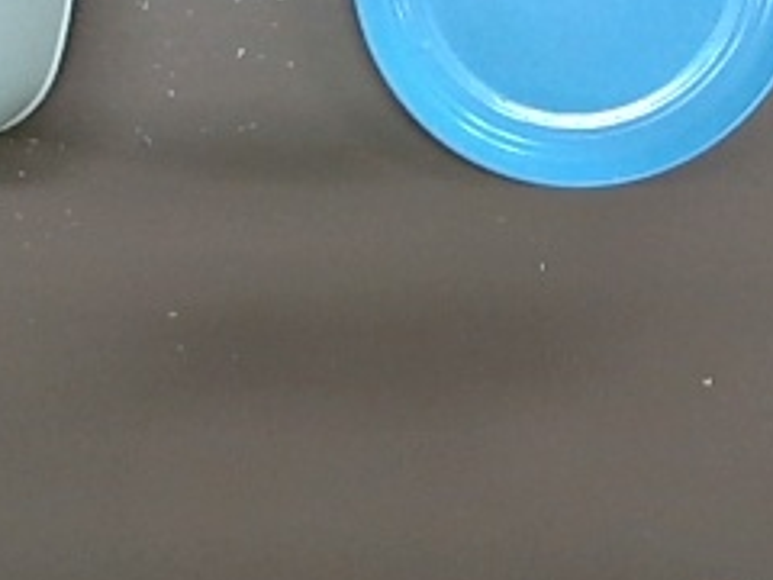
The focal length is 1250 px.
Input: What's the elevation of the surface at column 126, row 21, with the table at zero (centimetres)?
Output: Approximately 0 cm
